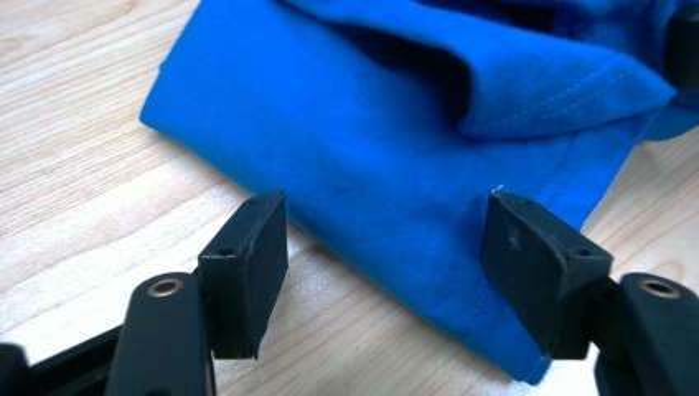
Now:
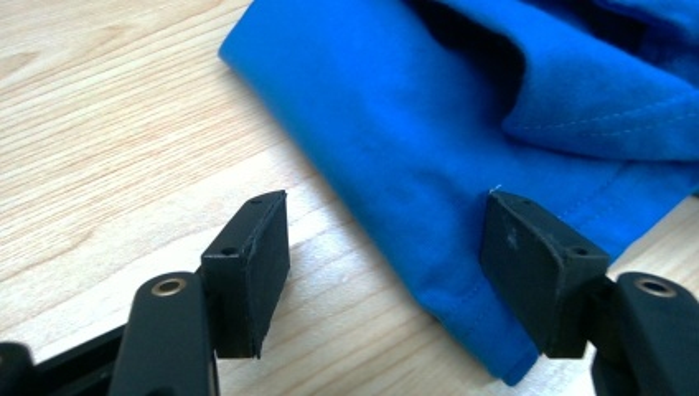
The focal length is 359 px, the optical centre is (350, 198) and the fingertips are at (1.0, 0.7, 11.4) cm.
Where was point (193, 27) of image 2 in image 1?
[100, 37]
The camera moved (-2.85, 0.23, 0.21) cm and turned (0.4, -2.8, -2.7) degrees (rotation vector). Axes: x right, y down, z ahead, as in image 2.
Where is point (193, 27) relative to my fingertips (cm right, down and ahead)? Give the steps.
Same point in image 1: (100, 37)
Lens distortion: small
Without the rotation = (100, 37) rotated by (-0.4, 2.8, 2.7) degrees = (133, 34)
Disparity in x = 133 - 193 = -60 px
Pixels from centre = 133 - 350 = -217 px
Depth = (focal length * move right - pixels from centre * move ahead) / disparity = (359 * (-2.85) - (-217) * 0.21) / (-60) = (-1023.15 - (-45.57)) / (-60) = -977.58 / (-60) = 16.3 cm
Right of the camera = (x - centre x) * depth / focal length = (193 - 350) * 16.3 / 359 = -7.1 cm
Down from the camera = (y - centre y) * depth / focal length = (27 - 198) * 16.3 / 359 = -7.8 cm
From the fingertips = (right, down, depth) - fingertips = (-7.1, -7.8, 16.3) - (1.0, 0.7, 11.4) = (-8.1, -8.5, 4.9) cm
Between the fingers? no
